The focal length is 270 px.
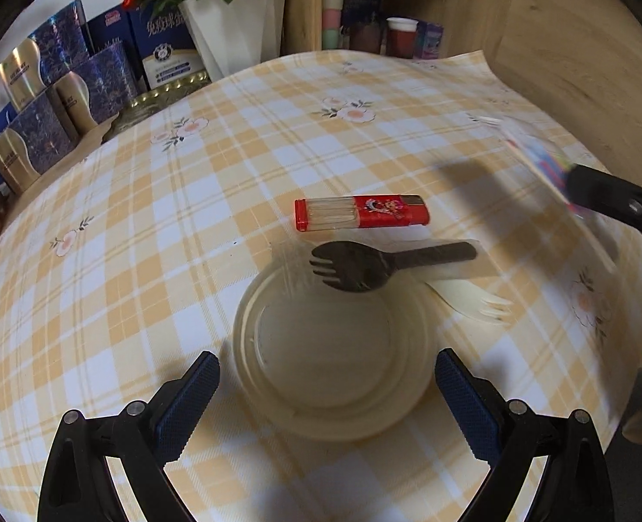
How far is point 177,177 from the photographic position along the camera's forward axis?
0.641 ft

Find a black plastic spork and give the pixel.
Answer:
(371,262)

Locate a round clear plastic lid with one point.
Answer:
(327, 351)

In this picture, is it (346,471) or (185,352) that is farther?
(185,352)

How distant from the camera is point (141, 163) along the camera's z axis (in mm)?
213

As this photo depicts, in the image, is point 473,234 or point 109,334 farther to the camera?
point 473,234

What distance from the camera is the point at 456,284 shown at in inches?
5.56

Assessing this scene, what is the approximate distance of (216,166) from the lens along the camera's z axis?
0.655ft

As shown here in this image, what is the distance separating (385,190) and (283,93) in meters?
0.203

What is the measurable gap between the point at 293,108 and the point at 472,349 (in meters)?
0.273

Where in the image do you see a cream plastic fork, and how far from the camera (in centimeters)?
(475, 301), 13.5 centimeters

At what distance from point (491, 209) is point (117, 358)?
0.277 metres

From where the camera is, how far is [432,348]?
0.402 feet

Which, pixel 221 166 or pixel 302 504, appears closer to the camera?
pixel 302 504

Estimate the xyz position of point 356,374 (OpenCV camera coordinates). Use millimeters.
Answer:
(17, 53, 117)

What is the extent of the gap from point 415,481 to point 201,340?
127 millimetres

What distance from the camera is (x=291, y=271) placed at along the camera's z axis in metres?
0.145

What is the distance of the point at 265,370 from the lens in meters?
0.118

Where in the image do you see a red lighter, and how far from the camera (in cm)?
(362, 212), 15.8 cm

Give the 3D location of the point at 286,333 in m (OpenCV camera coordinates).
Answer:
(-0.017, 0.036, 0.128)

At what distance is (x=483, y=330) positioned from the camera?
0.127m
